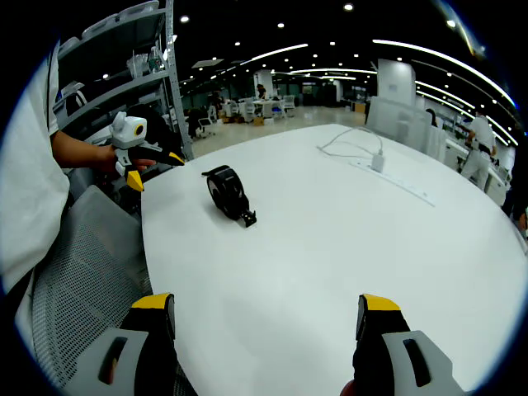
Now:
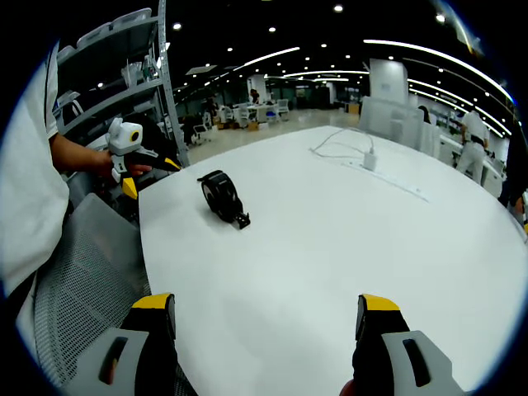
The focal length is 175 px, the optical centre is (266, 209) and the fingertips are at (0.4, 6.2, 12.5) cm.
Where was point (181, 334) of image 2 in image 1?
[180, 334]
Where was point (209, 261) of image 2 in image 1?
[212, 259]
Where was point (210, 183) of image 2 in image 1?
[216, 179]
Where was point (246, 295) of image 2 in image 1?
[249, 296]
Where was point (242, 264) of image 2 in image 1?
[246, 263]
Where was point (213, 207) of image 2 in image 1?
[218, 203]
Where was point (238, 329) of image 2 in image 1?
[240, 331]
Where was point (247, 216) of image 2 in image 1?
[253, 214]
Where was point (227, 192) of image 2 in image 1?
[234, 189]
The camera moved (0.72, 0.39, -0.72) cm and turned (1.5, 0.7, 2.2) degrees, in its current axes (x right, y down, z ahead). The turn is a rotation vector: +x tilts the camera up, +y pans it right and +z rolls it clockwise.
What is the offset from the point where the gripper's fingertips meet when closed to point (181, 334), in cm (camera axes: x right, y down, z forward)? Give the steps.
In image 1: (180, 334)
Lens distortion: significant, but it mostly cancels in the depth
Corrected for the turn = (180, 334) rotated by (-1.5, -0.7, -2.2) degrees = (181, 345)
Shift in y = 345 - 334 = 11 px
Pixels from centre = 345 - 209 = 136 px
Depth = (focal length * move down - pixels from centre * move ahead) / shift = (175 * 0.39 - 136 * (-0.72)) / 11 = (68.25 - (-97.92)) / 11 = 166.17 / 11 = 15.1 cm
Right of the camera ~ -10.2 cm
Down from the camera ~ 15.0 cm
From the fingertips = (right, down, depth) - fingertips = (-10.2, 15.0, 15.1) - (0.4, 6.2, 12.5) = (-10.6, 8.8, 2.6) cm
Is that point where the fingertips would close? no
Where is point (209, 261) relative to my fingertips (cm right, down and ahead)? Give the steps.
In image 1: (212, 259)
Lens distortion: small
Corrected for the turn = (212, 259) rotated by (-1.5, -0.7, -2.2) degrees = (211, 266)
Shift in y = 266 - 261 = 5 px, too small to triangulate
Depth by eye ~ 25.0 cm
Right of the camera ~ -8.7 cm
Down from the camera ~ 8.1 cm
From the fingertips = (right, down, depth) - fingertips = (-8.7, 8.1, 25.0) - (0.4, 6.2, 12.5) = (-9.1, 1.9, 12.5) cm
Is that point where the fingertips would close? no
